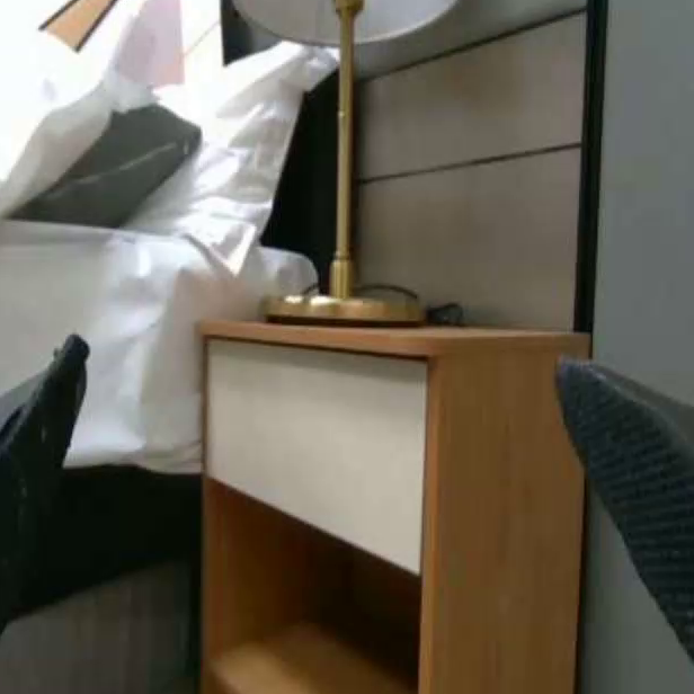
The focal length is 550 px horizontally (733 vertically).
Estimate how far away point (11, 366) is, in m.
0.576
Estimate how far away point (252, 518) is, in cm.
81.0
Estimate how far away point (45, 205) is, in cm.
66.3
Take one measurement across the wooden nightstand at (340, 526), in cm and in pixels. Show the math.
True size: about 47.3 cm
Opposite edges: (204, 523), (580, 534)
Size in the image = sqrt((580 - 204)^2 + (534 - 523)^2) = 376 px
